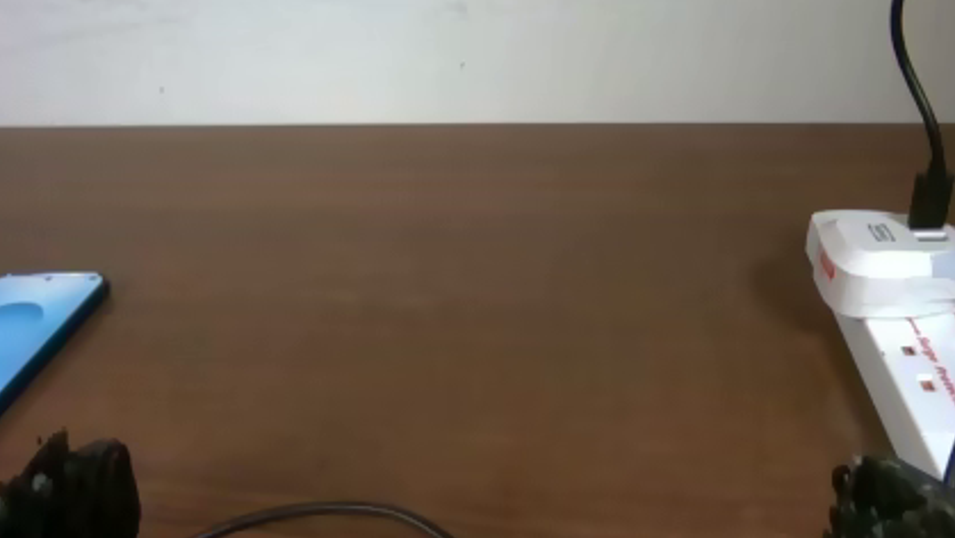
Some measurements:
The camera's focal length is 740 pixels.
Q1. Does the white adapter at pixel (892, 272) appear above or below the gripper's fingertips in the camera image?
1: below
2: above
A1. 2

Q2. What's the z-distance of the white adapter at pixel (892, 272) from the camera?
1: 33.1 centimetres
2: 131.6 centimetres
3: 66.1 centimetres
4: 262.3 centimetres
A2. 1

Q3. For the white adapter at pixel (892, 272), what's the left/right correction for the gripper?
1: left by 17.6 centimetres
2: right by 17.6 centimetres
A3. 2

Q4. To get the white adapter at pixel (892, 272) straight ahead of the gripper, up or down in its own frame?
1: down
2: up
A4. 1

